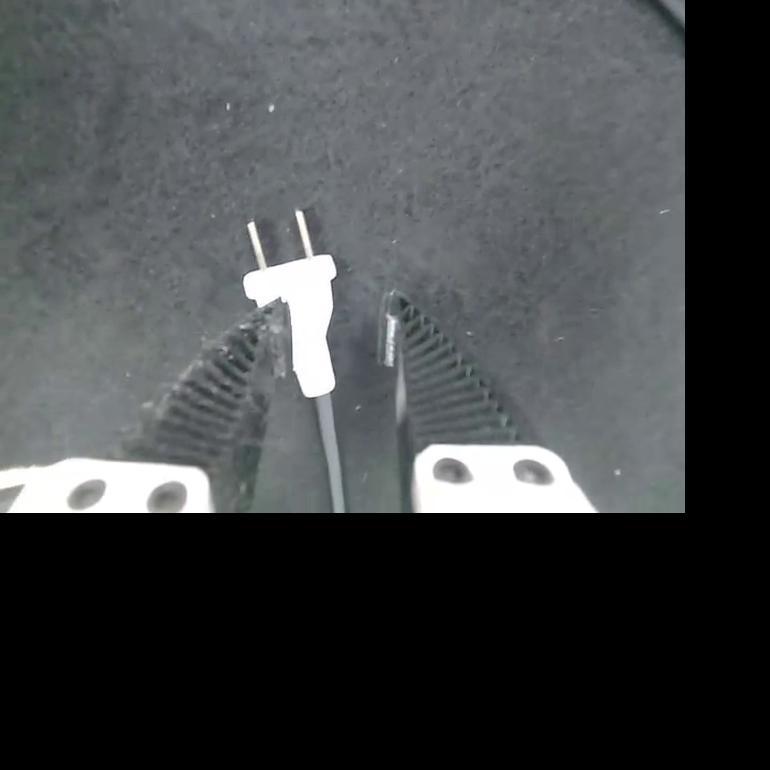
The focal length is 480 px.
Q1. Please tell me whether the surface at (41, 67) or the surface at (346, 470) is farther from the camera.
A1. the surface at (346, 470)

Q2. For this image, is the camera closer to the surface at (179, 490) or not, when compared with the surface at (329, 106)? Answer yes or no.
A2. yes

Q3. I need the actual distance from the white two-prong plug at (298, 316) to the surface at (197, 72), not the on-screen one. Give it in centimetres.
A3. 6.8 cm

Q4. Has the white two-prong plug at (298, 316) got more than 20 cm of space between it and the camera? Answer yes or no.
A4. no

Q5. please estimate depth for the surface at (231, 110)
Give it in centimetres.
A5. 12.4 cm

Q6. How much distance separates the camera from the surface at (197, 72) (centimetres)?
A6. 12.1 cm

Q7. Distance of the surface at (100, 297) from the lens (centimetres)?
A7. 13.0 cm

